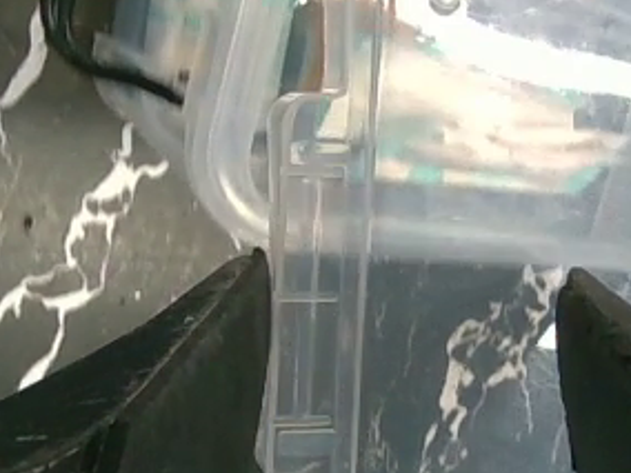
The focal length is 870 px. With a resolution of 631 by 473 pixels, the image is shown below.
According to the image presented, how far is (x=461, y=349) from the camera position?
5.85 inches

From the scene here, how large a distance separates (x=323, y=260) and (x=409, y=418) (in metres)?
0.030

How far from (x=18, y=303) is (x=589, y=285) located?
0.783 ft

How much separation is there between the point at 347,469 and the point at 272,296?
3.0cm

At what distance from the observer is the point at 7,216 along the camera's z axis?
0.306m

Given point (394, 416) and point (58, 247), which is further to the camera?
point (58, 247)

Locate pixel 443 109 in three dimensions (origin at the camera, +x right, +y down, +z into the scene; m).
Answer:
(0.021, -0.021, 0.142)

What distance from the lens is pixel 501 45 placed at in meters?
0.142

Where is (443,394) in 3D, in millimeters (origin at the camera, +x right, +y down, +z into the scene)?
(22, 27, 148)

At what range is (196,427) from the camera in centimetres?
10.3

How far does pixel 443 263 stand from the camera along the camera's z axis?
14.5 cm

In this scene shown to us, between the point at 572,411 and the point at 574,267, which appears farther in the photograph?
the point at 574,267

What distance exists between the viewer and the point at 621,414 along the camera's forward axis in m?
0.096

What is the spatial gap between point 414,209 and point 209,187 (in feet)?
0.207

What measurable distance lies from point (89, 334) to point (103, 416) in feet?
0.840

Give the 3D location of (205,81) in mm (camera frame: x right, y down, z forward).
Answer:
(-23, -33, 185)

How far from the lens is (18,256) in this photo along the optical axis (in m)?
0.313

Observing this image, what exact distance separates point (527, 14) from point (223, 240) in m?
0.215

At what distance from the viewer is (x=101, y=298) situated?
1.086ft

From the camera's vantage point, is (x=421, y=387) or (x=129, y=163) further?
(x=129, y=163)

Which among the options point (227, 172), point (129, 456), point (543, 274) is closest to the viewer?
point (129, 456)

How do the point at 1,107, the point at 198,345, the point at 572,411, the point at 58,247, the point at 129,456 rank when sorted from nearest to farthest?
the point at 129,456, the point at 198,345, the point at 572,411, the point at 1,107, the point at 58,247

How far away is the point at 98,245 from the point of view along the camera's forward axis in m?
0.324
